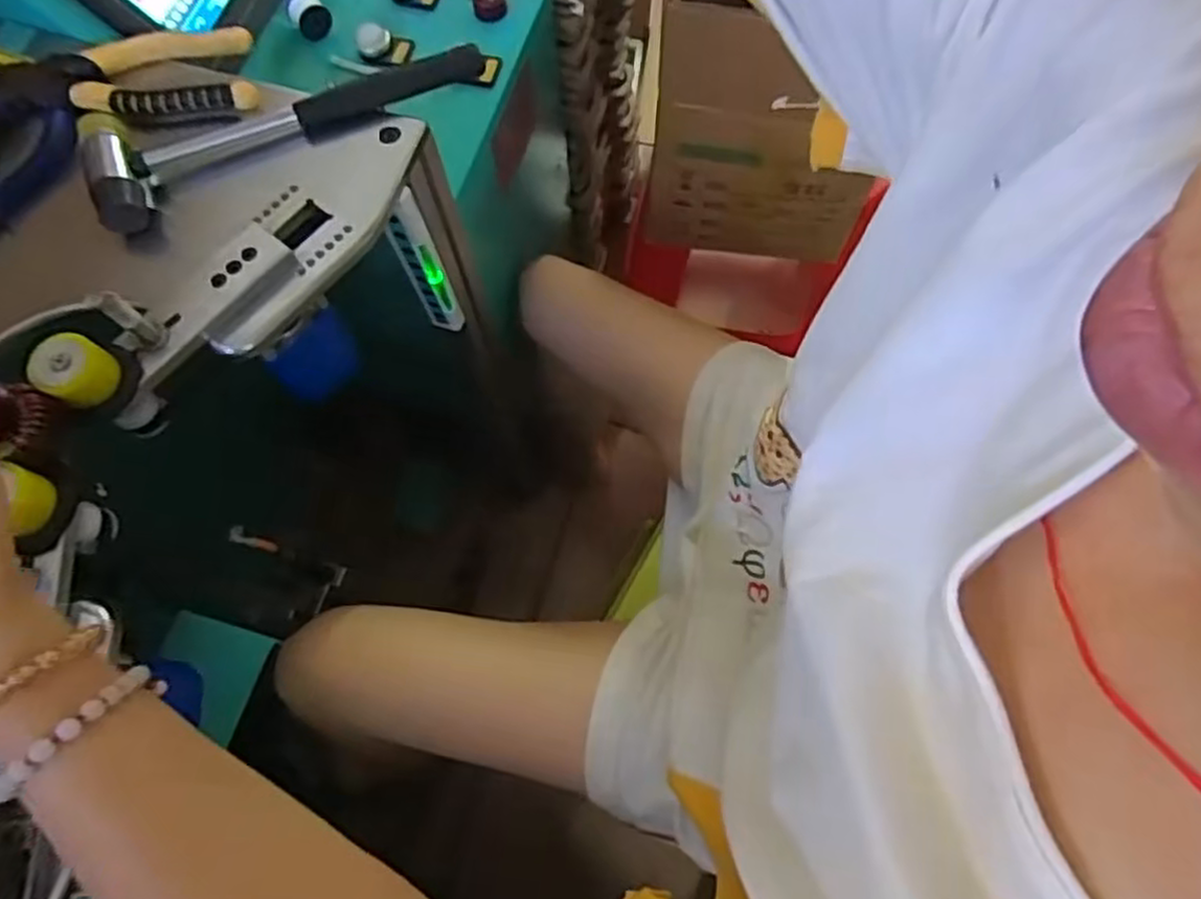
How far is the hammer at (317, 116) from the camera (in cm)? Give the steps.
Edges: (80, 162), (484, 67)
Physical size parallel to the image plane: about 27.4 cm
Size in pixels = sqrt((484 - 80)^2 + (162 - 67)^2) = 415 px
Focal length: about 740 px
Distance from the camera = focal length * physical size / size in pixels = 740 * 27.4 / 415 = 48.9 cm
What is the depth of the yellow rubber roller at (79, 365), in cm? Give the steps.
Edges: (33, 349), (118, 390)
Physical size parallel to the image plane: about 5.1 cm
Size in pixels = sqrt((118 - 33)^2 + (390 - 349)^2) = 94 px
Distance from the camera = focal length * physical size / size in pixels = 740 * 5.1 / 94 = 40.1 cm
